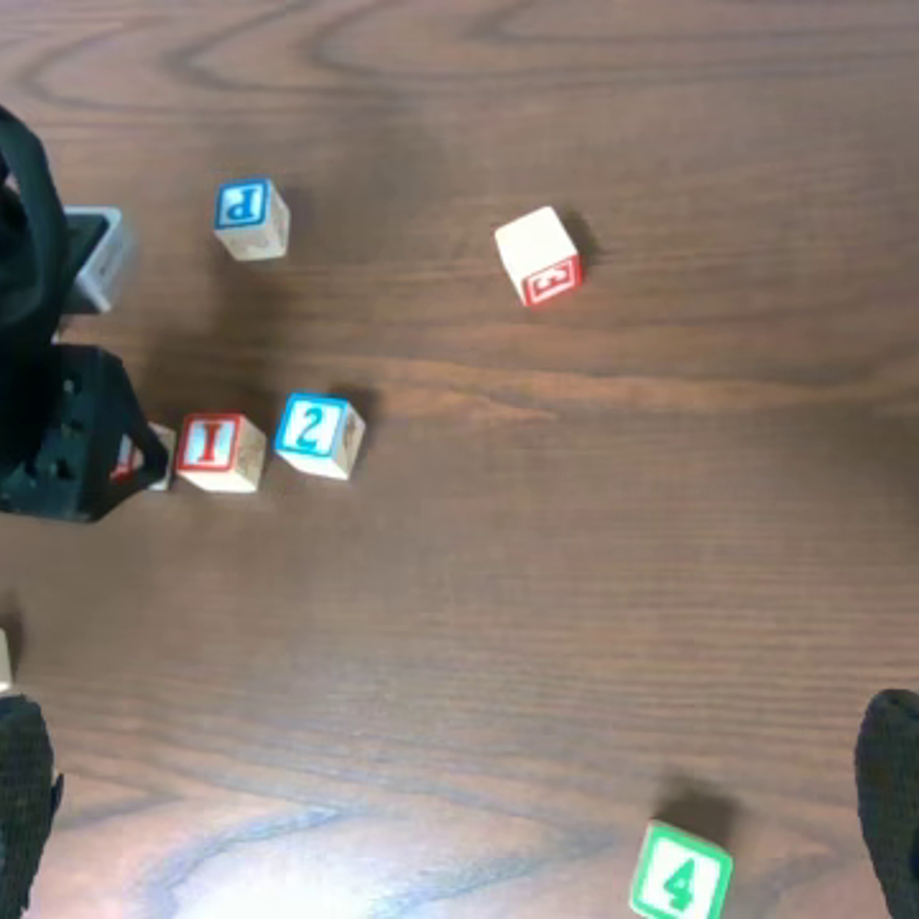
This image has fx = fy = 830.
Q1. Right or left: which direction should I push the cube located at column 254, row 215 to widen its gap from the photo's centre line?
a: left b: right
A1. a

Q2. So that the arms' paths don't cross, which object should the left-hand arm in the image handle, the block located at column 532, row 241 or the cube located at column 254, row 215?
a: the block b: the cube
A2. b

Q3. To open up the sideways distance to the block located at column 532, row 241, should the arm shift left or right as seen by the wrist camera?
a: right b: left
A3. b

